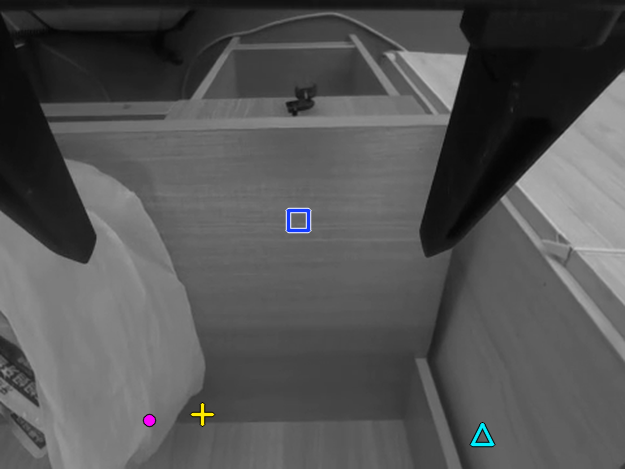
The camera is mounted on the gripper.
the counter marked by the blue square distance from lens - 0.440 meters
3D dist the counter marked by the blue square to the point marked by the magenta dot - 0.243 meters
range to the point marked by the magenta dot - 0.415 meters
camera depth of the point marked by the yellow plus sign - 0.633 meters
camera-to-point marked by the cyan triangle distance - 0.437 meters
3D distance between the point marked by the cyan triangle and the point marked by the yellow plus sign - 0.390 meters
